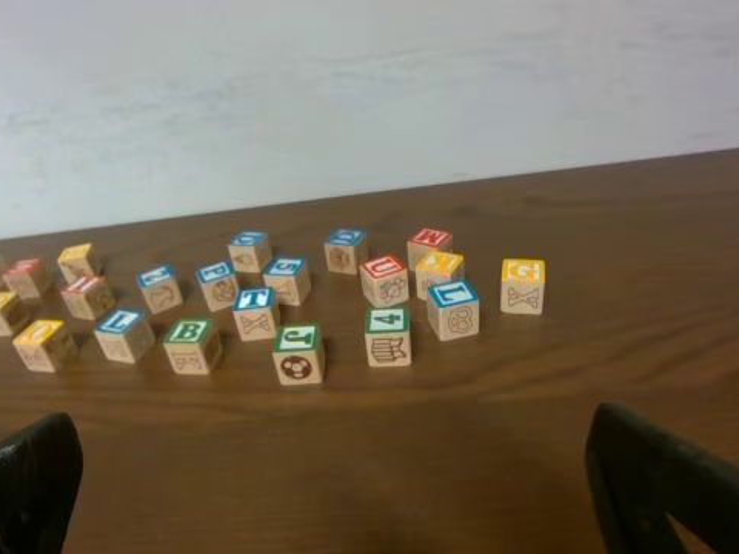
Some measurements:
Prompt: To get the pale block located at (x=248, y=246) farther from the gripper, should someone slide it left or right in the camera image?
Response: left

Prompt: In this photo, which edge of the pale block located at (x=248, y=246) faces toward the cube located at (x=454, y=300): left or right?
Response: right

